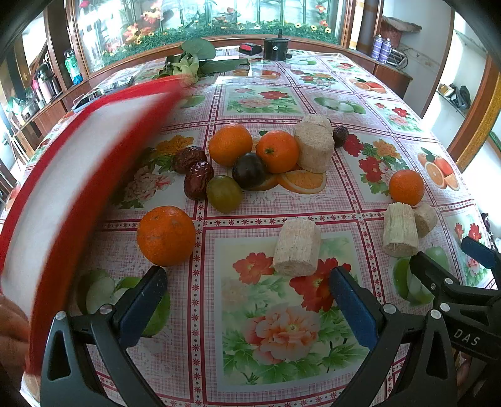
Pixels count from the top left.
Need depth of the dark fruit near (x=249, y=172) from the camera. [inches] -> Roughly 5.1 in.
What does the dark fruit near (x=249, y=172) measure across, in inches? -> Roughly 0.9 in.
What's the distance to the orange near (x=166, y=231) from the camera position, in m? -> Roughly 0.096 m.
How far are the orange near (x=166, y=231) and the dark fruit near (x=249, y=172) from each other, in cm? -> Roughly 6.6 cm.
